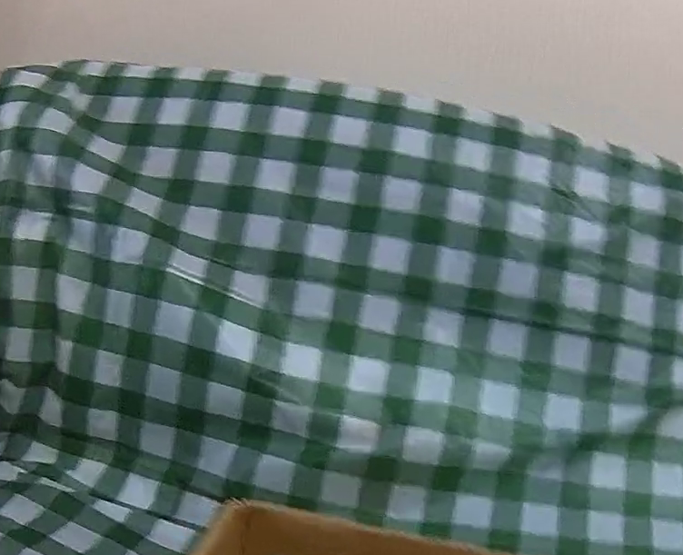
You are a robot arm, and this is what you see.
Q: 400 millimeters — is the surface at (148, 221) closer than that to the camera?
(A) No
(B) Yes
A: (A)
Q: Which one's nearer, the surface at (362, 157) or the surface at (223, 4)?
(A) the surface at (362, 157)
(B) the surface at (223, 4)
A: (A)
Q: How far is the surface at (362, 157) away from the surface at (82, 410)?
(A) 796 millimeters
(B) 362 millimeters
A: (B)
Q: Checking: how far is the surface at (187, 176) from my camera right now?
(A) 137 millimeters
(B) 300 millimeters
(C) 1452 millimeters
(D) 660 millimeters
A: (D)
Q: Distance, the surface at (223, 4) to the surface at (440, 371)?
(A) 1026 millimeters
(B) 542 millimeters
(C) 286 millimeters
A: (B)
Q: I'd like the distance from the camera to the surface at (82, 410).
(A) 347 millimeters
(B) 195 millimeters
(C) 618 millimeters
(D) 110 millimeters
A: (C)
